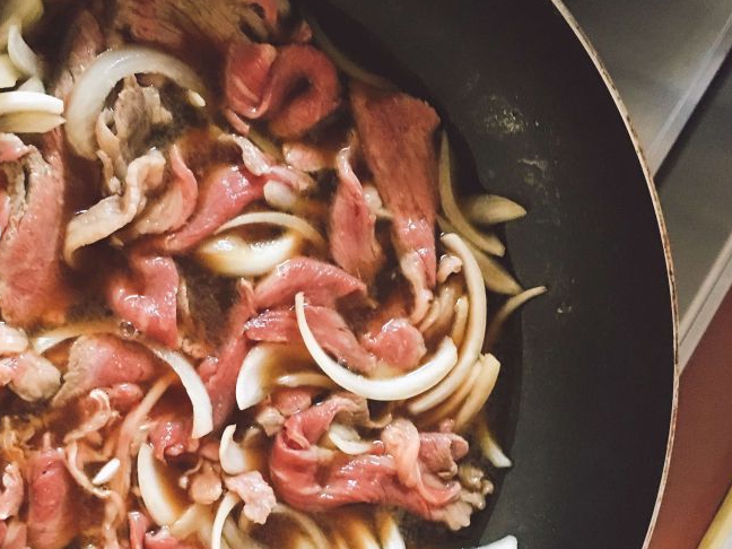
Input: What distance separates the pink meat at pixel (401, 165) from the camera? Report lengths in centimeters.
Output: Roughly 33.7 centimeters.
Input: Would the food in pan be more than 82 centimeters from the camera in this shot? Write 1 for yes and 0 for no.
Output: 0
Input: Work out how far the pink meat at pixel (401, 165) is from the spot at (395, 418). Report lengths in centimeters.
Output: Roughly 7.2 centimeters.
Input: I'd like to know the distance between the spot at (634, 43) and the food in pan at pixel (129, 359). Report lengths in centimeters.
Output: Roughly 17.2 centimeters.
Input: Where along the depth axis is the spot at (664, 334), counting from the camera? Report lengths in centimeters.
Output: Roughly 32.7 centimeters.
